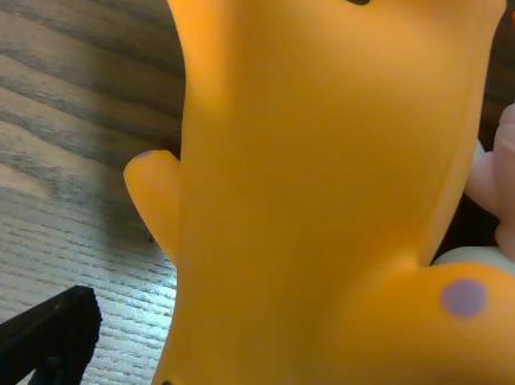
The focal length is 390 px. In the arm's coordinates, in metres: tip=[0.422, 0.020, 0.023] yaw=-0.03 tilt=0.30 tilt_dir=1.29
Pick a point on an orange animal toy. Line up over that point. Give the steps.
Orange animal toy: pixel (297, 212)
Spot straight below the gripper: (270, 308)
Offset right in the picture ≈ 0.004 m
Offset up in the picture ≈ 0.029 m
Picture right, in the arm's axes = (cos(yaw), sin(yaw)) = (cos(-0.03), sin(-0.03)) = (1.000, -0.030)
Picture up, in the arm's axes = (-sin(yaw), cos(yaw)) = (0.030, 1.000)
Move = offset right · picture right + offset up · picture up = 0.004 · (1.000, -0.030) + 0.029 · (0.030, 1.000) = (0.005, 0.029) m
Goal = tip + move = (0.422, 0.020) + (0.005, 0.029) = (0.427, 0.049) m
Length of the move = √(0.005² + 0.029²) = 0.029 m
Lined up to begin with (within 0.02 m)? 0.029 ≥ 0.02, so no
